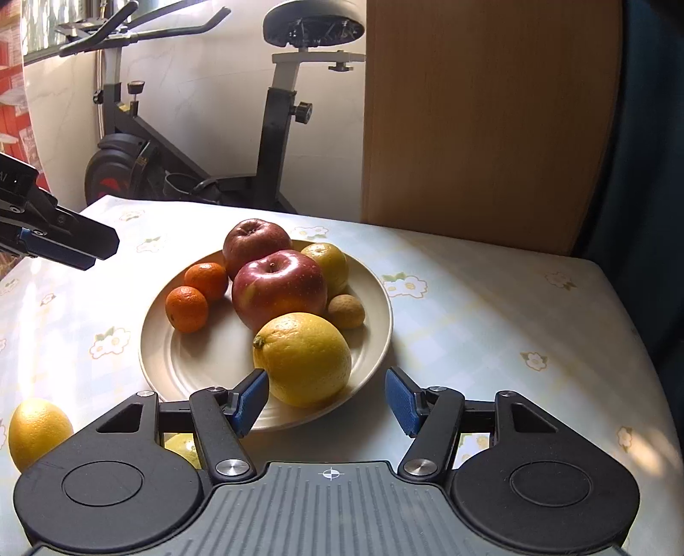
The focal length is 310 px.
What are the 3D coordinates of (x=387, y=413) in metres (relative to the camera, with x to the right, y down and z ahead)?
(0.039, 0.076, 0.200)

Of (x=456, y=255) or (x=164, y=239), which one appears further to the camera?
(x=164, y=239)

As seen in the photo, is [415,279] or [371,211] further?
[371,211]

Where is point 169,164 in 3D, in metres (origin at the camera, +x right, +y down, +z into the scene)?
(-0.465, -0.390, 0.793)

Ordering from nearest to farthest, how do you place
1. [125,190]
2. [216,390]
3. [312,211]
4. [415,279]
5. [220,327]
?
[216,390] < [220,327] < [415,279] < [125,190] < [312,211]

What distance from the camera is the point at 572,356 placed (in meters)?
0.223

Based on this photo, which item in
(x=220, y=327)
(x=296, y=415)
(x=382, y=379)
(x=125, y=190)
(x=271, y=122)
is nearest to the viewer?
(x=296, y=415)

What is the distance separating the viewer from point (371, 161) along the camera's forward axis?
36.9 cm

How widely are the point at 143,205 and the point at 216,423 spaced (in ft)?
1.713

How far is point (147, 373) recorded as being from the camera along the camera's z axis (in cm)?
19.2

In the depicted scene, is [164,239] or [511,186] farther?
[164,239]

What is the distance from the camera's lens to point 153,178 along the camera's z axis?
2.672 feet

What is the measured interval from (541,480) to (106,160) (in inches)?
46.53

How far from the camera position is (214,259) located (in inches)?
11.19

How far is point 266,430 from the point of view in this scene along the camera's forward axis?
0.537 feet

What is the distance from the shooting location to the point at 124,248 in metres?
0.364

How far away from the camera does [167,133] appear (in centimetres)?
101.9

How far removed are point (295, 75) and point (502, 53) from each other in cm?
49.7

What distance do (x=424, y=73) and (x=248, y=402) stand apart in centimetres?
35.8

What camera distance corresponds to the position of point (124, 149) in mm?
766

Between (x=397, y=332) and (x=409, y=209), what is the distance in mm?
206

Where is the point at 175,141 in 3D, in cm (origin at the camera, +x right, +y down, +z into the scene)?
(-59.8, -61.2, 103.8)

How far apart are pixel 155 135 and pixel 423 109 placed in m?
0.798
